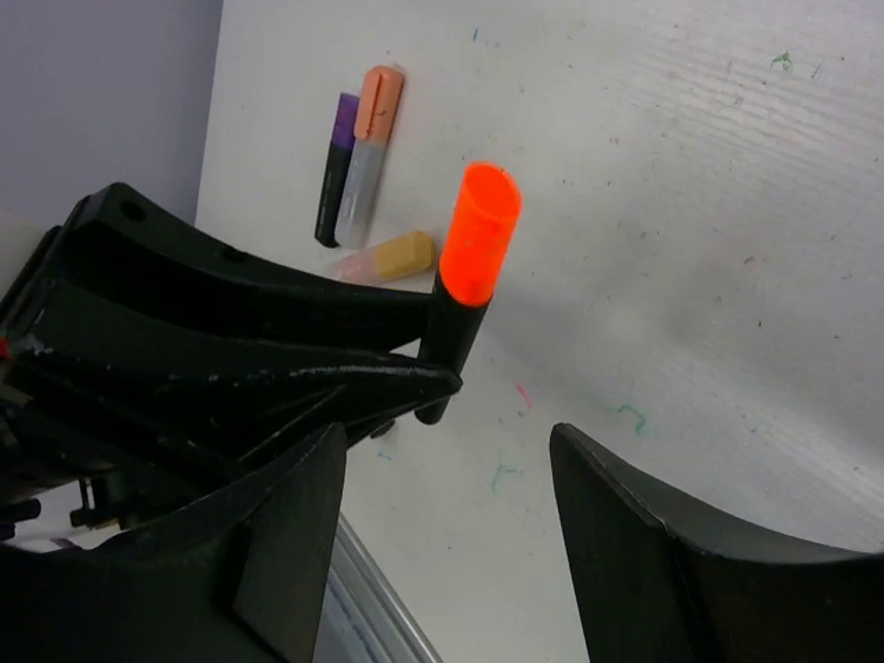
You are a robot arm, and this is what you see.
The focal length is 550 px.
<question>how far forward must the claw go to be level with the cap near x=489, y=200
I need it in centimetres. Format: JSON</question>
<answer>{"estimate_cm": 3.6}</answer>
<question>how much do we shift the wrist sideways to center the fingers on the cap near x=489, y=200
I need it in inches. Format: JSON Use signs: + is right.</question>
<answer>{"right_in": 0.4}</answer>
